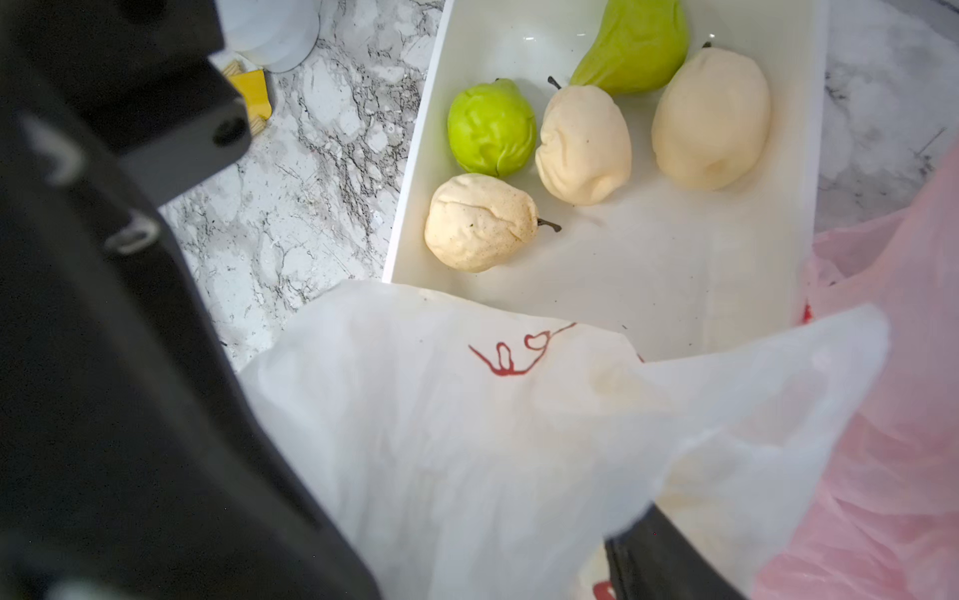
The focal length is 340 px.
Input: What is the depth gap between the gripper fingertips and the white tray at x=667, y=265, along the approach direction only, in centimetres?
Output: 18.2 centimetres forward.
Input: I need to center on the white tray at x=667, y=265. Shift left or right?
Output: right
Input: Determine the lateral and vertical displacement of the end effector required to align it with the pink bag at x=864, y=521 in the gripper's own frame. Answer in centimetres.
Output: You'd move 16.6 centimetres right and 5.9 centimetres down.
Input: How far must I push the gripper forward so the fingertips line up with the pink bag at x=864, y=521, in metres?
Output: 0.029 metres ahead.
